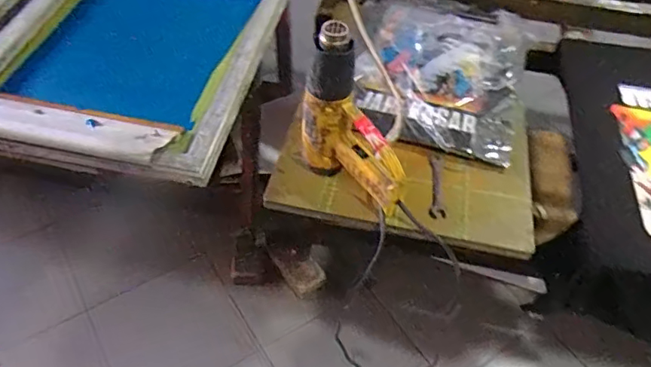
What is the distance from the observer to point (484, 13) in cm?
112.6

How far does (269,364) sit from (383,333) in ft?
1.175

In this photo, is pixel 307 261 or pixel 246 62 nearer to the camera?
pixel 246 62

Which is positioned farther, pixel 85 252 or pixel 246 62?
pixel 85 252

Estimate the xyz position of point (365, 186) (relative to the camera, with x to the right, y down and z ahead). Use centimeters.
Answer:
(5.7, 0.4, 74.0)

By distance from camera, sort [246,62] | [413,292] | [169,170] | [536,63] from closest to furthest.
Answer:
[169,170]
[246,62]
[536,63]
[413,292]

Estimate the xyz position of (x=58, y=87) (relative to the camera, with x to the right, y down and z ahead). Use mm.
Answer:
(-581, -210, 1134)

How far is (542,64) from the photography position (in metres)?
1.205

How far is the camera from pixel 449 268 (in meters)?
1.542

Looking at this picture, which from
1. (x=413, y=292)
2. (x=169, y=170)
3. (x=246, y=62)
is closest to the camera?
(x=169, y=170)

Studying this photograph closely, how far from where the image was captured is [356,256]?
1640mm

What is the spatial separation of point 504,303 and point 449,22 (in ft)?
2.903

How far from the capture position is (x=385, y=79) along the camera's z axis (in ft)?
3.111

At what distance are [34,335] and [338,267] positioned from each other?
0.953 m

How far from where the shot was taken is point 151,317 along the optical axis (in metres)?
1.676

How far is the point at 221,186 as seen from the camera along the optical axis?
1633 mm

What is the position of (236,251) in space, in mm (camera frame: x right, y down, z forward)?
(-289, 219, 1683)

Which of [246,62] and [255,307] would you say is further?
[255,307]

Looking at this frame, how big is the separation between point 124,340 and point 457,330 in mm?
1043

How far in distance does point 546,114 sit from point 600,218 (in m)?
1.060

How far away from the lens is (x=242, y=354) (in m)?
1.630

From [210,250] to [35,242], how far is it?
0.549 meters

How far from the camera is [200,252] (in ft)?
5.516
